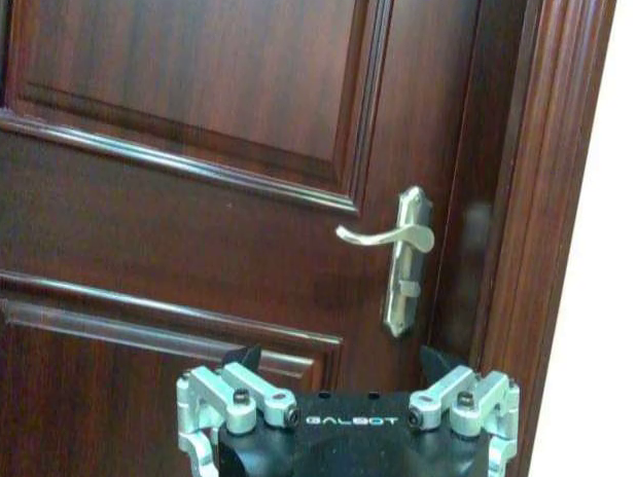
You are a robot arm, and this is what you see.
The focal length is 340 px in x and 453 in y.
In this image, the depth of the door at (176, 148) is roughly 40 cm.
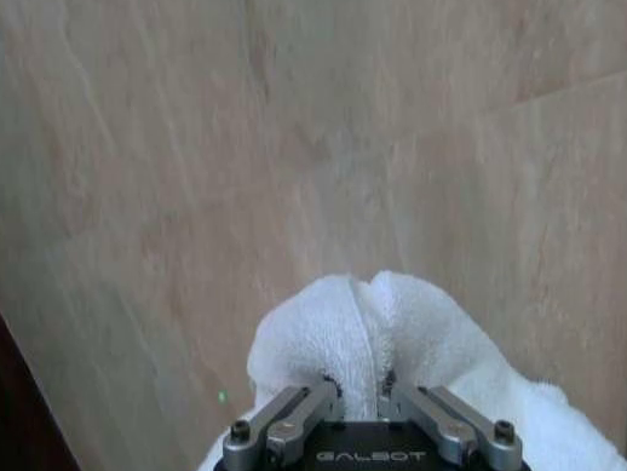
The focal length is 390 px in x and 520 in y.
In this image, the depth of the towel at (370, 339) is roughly 18 cm.
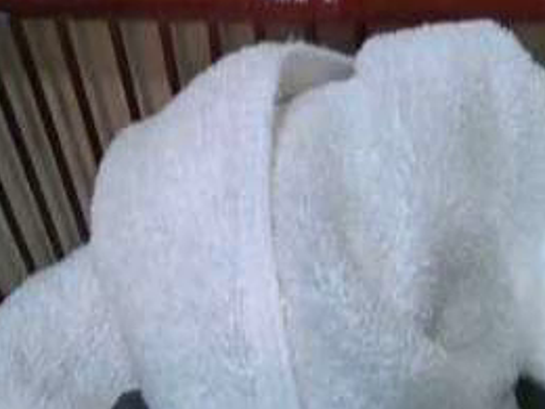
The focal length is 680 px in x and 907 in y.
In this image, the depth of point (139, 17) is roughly 24 cm.
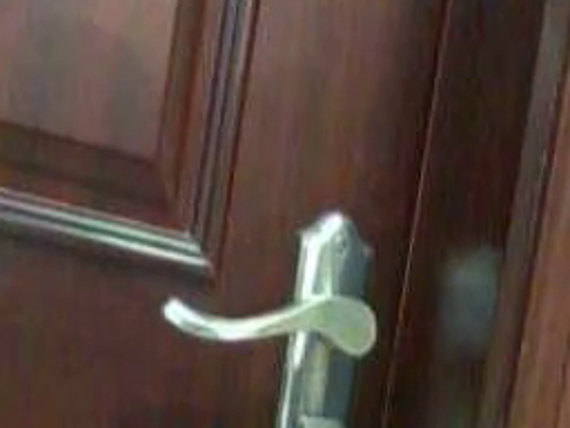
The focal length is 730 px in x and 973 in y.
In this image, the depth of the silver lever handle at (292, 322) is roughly 39 cm.
